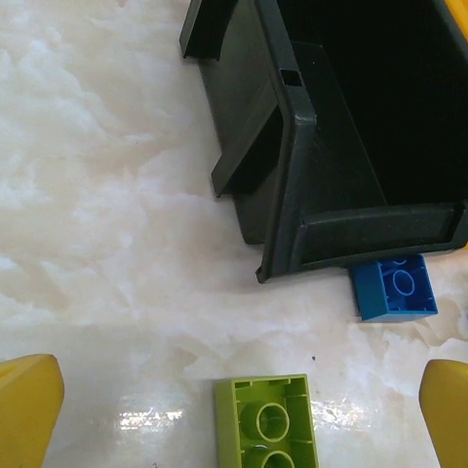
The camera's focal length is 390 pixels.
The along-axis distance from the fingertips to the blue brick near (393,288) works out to 3.4 inches.
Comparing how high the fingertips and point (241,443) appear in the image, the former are higher.
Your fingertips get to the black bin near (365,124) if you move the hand 3.1 inches to the right, 1.2 inches up and 7.2 inches forward.
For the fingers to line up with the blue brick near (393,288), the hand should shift 2.9 inches to the right.
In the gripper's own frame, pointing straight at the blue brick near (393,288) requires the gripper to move down.
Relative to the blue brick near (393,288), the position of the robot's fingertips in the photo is lower.
